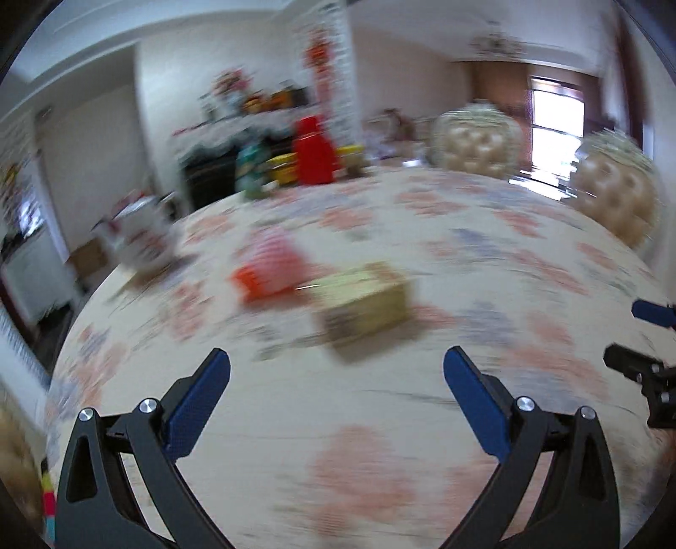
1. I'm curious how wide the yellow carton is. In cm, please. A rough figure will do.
Roughly 9 centimeters.
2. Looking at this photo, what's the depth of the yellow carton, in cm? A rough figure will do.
Roughly 23 centimeters.
